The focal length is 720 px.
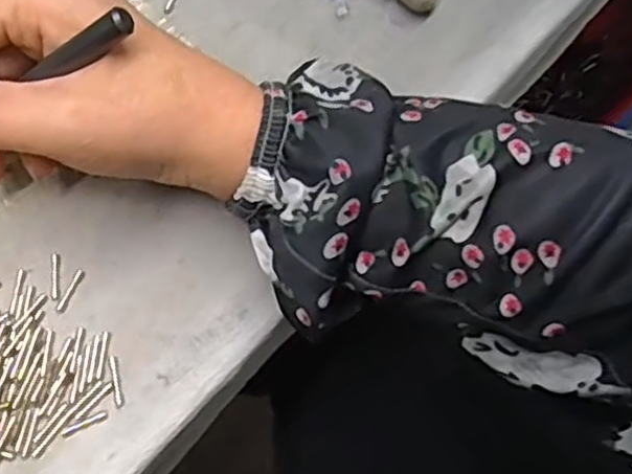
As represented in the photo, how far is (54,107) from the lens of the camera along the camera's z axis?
0.202 meters

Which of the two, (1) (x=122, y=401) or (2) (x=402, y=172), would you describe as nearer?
(2) (x=402, y=172)

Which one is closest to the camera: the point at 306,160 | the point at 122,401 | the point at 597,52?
the point at 306,160

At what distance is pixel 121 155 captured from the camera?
21.4cm

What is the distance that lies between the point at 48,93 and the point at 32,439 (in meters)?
0.126

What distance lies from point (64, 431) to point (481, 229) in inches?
6.24

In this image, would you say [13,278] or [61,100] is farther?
[13,278]

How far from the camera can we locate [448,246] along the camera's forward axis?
24.1cm

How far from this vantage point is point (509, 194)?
0.777 feet

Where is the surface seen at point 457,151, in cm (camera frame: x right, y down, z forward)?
(4.3, -2.8, 23.8)

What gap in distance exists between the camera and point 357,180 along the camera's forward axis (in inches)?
8.84

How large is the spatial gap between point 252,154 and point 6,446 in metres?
0.137

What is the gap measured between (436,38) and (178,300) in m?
0.150

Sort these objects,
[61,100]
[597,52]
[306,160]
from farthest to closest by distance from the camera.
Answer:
[597,52] → [306,160] → [61,100]

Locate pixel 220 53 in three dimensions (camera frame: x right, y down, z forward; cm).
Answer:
(-4.0, -7.6, 29.2)

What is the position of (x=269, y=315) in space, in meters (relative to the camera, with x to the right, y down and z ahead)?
(-0.019, 0.028, 0.270)

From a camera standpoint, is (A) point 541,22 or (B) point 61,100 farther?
(A) point 541,22

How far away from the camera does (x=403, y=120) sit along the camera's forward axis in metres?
0.242

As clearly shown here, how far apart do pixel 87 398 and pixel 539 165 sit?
17.1 cm

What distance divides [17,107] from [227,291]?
0.105 m

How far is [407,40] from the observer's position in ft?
0.988

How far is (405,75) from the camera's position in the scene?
298mm

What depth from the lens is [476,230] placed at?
0.237 m
